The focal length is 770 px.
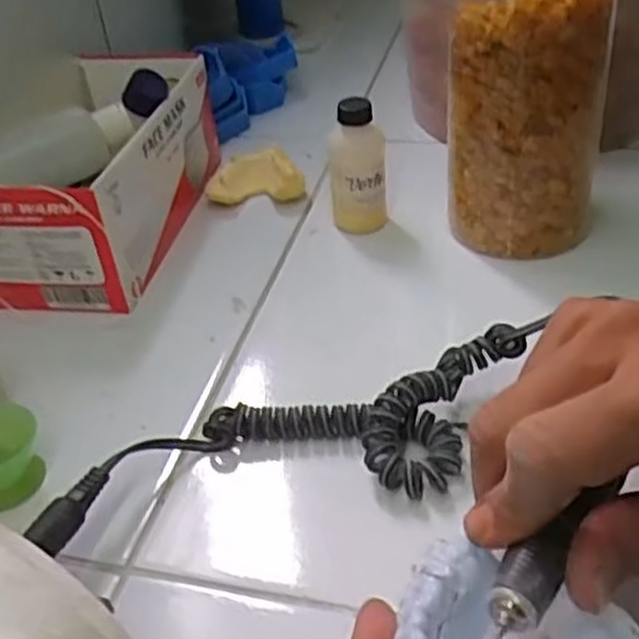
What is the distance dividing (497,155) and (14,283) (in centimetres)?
29.4

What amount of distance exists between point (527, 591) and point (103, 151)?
1.193 feet

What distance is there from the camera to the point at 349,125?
466mm

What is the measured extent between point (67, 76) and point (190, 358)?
24.2 cm

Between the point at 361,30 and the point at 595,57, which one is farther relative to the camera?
the point at 361,30

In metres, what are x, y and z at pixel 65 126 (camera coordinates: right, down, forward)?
(-0.154, -0.117, 0.462)

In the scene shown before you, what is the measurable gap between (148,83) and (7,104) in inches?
5.63

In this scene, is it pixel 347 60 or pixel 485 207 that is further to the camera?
pixel 347 60

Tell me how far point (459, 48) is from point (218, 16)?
417 mm

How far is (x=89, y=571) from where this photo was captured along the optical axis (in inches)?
12.98

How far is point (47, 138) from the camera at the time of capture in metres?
0.456

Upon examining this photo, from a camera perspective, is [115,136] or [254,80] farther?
[254,80]

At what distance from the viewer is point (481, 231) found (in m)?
0.471

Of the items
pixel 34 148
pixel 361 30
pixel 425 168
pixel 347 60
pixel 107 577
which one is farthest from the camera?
pixel 361 30

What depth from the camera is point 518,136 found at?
41.9 cm

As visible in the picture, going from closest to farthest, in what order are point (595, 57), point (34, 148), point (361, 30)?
1. point (595, 57)
2. point (34, 148)
3. point (361, 30)

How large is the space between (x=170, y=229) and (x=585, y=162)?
0.855 ft

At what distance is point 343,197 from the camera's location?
0.493 m

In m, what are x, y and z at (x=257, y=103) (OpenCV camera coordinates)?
(-0.055, -0.192, 0.675)

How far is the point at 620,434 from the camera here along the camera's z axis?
215mm

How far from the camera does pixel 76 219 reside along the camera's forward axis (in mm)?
422

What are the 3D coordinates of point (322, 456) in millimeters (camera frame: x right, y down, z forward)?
(2, 65, 369)

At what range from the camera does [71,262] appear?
443 millimetres
